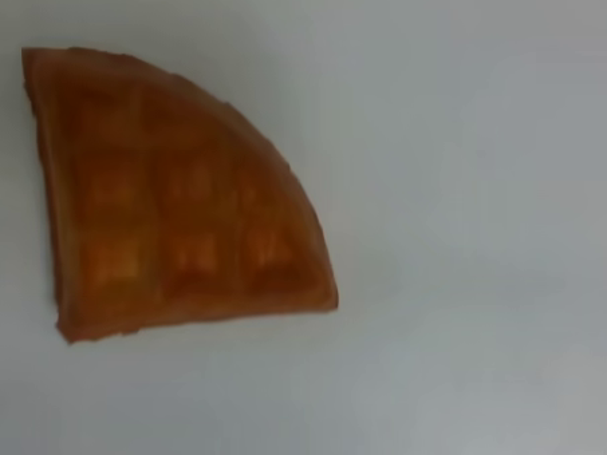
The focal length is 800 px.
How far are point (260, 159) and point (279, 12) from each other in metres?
0.058

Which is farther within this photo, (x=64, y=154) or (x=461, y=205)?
(x=461, y=205)

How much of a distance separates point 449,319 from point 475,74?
0.080 metres

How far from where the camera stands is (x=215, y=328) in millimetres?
260

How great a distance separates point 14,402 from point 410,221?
14.0cm

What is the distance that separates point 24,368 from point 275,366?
80 mm

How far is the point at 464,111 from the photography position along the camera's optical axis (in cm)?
26.7

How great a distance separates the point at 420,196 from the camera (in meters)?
0.266

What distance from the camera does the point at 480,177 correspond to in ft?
0.878

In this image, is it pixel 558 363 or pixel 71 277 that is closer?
pixel 71 277

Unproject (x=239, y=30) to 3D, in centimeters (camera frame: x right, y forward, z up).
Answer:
(-2.1, 26.0, 6.3)

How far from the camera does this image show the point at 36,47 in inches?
10.01

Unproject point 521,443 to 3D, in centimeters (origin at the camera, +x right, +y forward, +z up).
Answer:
(7.2, 27.0, -7.2)

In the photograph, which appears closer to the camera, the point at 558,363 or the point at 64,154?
the point at 64,154

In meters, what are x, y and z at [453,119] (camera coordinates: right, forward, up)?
(0.049, 0.267, 0.035)

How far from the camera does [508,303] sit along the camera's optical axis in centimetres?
26.9

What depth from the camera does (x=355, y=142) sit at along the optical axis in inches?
10.39

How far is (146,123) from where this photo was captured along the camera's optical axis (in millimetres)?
226

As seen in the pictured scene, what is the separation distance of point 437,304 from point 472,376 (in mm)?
27

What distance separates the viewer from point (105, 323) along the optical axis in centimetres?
23.3

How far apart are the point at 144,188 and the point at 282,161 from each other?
47mm
